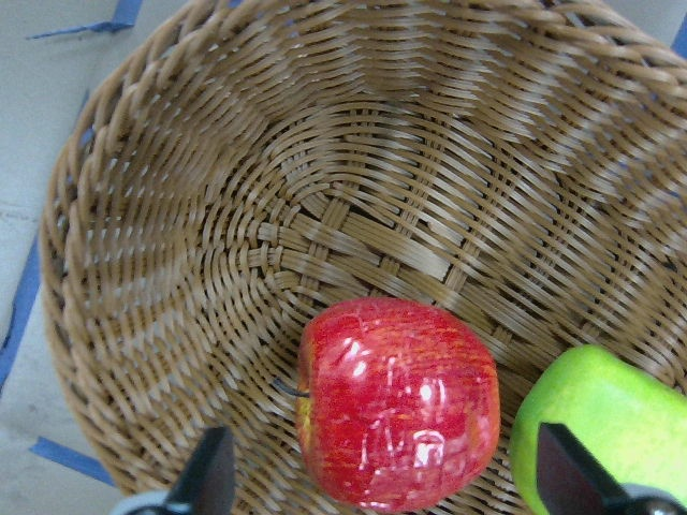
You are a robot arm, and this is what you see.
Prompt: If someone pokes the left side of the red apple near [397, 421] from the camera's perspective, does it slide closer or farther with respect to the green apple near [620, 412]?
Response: closer

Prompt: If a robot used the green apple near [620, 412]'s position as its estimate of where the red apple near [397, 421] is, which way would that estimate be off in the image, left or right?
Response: right

